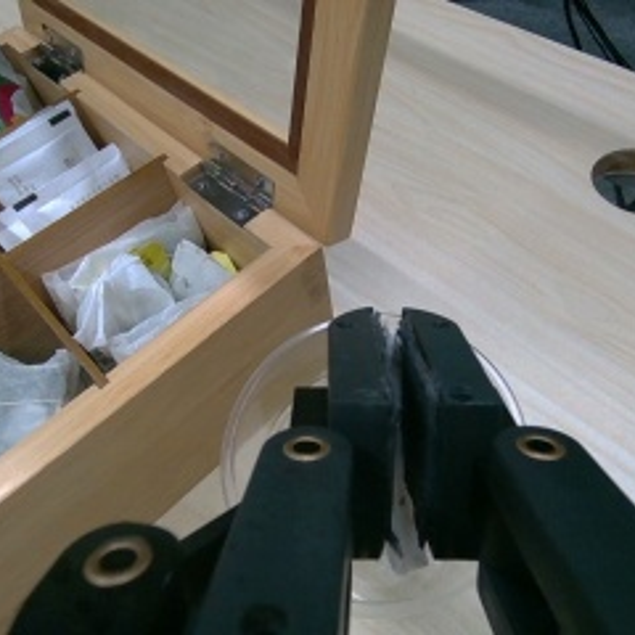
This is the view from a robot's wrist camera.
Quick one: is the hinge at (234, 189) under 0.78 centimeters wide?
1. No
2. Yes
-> 1. No
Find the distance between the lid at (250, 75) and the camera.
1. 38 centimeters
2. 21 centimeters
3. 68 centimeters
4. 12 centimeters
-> 1. 38 centimeters
